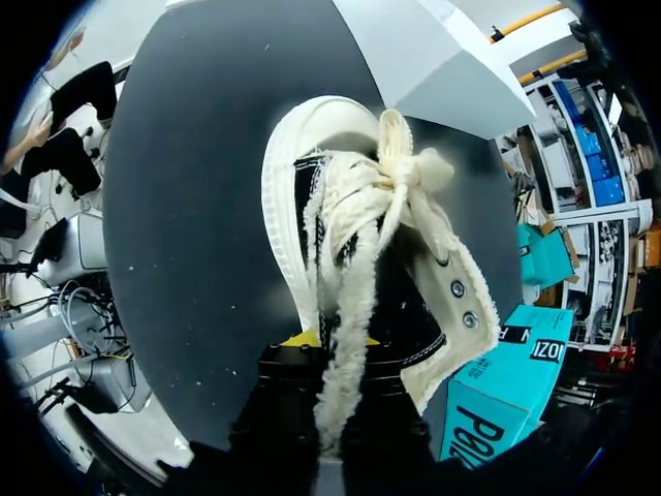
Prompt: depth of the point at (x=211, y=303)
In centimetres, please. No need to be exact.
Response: approximately 16 centimetres

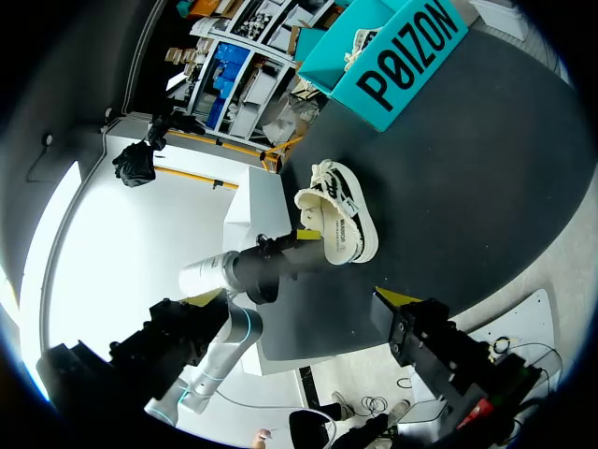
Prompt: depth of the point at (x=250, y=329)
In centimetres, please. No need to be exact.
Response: approximately 40 centimetres

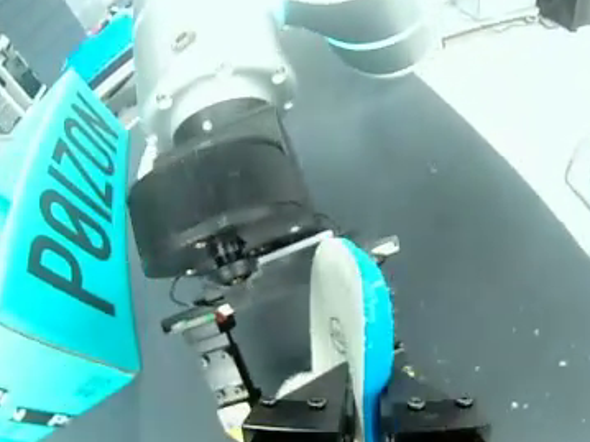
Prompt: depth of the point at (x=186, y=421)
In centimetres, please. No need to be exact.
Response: approximately 24 centimetres

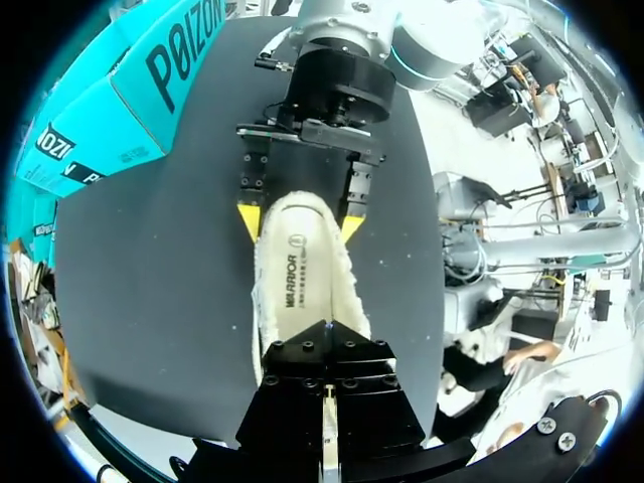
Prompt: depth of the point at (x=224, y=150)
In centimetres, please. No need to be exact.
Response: approximately 21 centimetres

